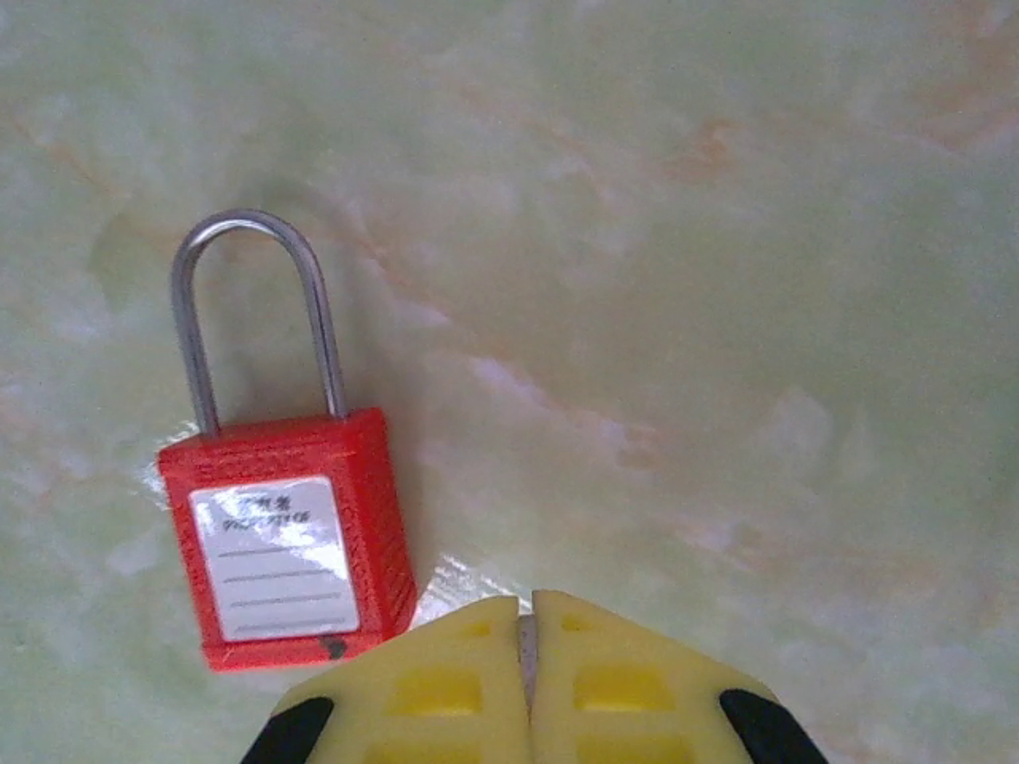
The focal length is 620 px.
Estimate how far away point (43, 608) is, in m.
0.143
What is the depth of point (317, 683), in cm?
6.5
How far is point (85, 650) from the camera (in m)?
0.144
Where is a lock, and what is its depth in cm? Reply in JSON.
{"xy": [284, 510], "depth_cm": 11.2}
